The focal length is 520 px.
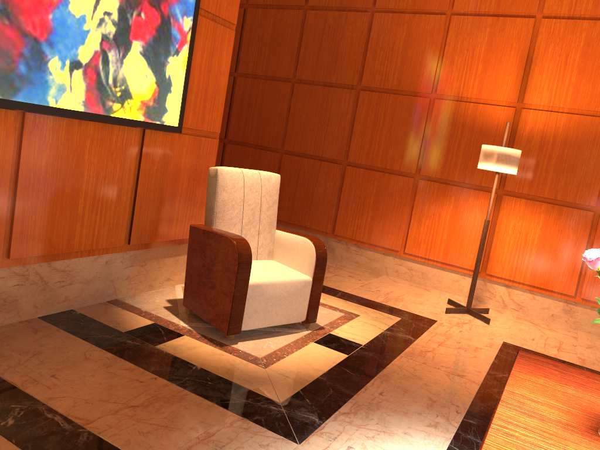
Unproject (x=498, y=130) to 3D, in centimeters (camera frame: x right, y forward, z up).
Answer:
(184, 481, 68)

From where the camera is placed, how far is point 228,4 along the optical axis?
3699mm

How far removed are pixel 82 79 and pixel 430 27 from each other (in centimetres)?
355

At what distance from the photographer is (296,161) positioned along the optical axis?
5.83m

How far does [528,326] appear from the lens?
4428mm

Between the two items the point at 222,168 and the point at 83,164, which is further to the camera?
the point at 222,168

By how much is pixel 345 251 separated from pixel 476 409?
3005mm

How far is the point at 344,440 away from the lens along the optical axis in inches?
86.6

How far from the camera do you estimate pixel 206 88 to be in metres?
3.68

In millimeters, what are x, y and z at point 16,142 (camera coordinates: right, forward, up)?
(-1402, 2569, 308)

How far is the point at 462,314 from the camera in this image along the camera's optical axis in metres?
4.44

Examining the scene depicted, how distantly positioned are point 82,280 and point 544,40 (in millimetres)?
4239

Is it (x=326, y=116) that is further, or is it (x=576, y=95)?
(x=326, y=116)

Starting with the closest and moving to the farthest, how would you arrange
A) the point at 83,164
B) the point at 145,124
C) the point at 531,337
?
the point at 83,164 → the point at 145,124 → the point at 531,337

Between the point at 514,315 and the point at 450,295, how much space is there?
23.9 inches

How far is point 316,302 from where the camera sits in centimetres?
345

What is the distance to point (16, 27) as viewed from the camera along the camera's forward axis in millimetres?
2369

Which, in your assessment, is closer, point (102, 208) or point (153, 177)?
point (102, 208)

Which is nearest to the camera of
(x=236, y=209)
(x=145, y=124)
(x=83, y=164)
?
(x=83, y=164)

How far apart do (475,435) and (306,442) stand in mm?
858

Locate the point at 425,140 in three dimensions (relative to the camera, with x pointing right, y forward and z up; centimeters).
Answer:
(124, 516, 63)

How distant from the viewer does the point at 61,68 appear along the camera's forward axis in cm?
261

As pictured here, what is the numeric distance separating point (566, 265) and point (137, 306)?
3.61m
